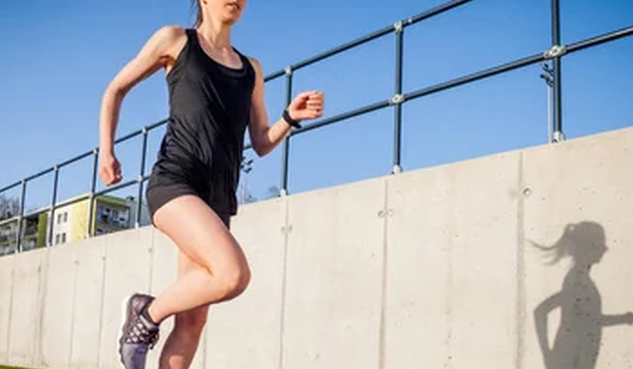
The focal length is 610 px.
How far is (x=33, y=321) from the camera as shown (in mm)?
12668

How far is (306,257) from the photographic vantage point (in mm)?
6697

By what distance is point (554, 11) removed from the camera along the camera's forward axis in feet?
16.8

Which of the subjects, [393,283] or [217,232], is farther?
[393,283]

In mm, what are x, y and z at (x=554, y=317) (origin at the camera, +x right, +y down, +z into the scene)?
(1758, 984, 4463)

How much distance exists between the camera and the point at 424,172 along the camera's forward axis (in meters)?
5.75

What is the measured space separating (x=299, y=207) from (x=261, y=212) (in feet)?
2.24

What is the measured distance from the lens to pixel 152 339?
2.64 meters

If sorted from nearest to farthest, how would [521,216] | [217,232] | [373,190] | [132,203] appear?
[217,232]
[521,216]
[373,190]
[132,203]

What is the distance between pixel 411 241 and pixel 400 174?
2.32 feet

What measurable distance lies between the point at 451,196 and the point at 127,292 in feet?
20.9

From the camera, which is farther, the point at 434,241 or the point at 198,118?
the point at 434,241

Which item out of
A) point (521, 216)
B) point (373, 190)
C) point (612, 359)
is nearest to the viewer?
point (612, 359)

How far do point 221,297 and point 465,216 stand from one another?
3.20 meters

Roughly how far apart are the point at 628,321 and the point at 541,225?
953 mm

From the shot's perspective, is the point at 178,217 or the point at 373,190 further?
the point at 373,190

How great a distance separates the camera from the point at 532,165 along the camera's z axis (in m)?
4.91

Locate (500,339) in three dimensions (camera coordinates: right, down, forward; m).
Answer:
(1.45, 1.22, 4.75)

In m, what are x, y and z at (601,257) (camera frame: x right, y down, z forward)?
(2.03, 0.52, 4.32)

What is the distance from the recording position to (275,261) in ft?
23.1

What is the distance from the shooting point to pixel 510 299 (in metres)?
4.76

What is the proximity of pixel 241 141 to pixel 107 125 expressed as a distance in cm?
62

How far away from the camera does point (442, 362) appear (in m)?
5.13
